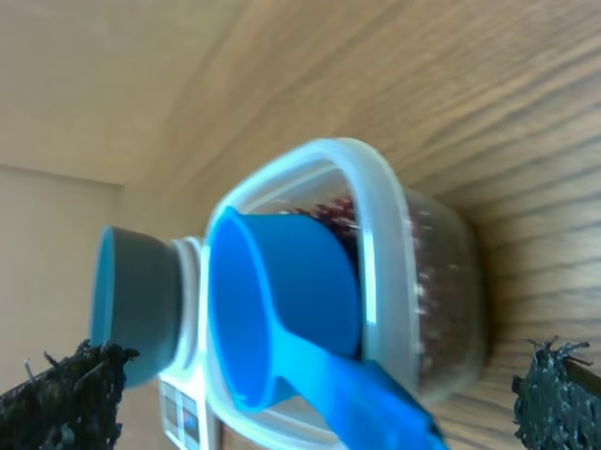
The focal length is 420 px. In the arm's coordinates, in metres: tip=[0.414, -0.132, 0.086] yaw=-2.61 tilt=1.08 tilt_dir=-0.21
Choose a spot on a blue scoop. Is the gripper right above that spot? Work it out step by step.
Blue scoop: at (284, 314)
Spot straight below the gripper: (376, 365)
Gap right in the picture: about -0.049 m
Gap up in the picture: about 0.011 m
Picture right, in the arm's axes = (cos(yaw), sin(yaw)) = (cos(-2.61), sin(-2.61)) = (-0.862, -0.507)
Picture up, in the arm's axes = (-sin(yaw), cos(yaw)) = (0.507, -0.862)
Move = gap right * picture right + gap up * picture up = -0.049 * (-0.862, -0.507) + 0.011 * (0.507, -0.862) = (0.048, 0.015) m
Target = tip + move = (0.414, -0.132) + (0.048, 0.015) = (0.462, -0.117) m
Length of the move = sqrt(0.048^2 + 0.015^2) = 0.050 m
Lined up (within 0.02 m)? 0.050 >= 0.02, so no
